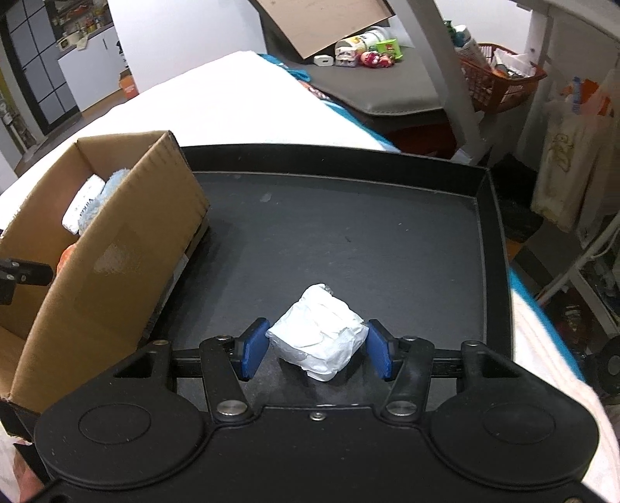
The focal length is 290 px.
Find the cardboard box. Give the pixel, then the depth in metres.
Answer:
(116, 247), 0.139 metres

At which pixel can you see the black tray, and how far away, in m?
(492, 247), 0.183 m

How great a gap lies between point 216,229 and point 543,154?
52.8 cm

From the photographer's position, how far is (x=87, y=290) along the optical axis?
0.121 metres

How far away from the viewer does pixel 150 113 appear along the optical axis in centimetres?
43.6

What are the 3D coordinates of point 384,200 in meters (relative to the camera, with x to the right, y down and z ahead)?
(0.056, -0.048, 0.237)

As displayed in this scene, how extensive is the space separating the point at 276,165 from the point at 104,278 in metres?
0.183

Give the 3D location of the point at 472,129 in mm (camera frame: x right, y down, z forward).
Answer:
(282, -232, 436)

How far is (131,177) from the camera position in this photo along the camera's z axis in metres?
0.141

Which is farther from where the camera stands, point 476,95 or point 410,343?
point 476,95

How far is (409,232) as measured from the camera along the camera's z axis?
0.712ft

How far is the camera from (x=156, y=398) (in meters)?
0.054

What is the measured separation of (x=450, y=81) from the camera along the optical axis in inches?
12.91

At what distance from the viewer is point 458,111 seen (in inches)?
15.28

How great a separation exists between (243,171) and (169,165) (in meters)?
0.115

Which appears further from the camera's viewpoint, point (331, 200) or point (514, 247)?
point (514, 247)

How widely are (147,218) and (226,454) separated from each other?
159 mm

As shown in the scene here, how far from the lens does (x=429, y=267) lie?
0.198m

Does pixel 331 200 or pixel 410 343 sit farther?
pixel 331 200
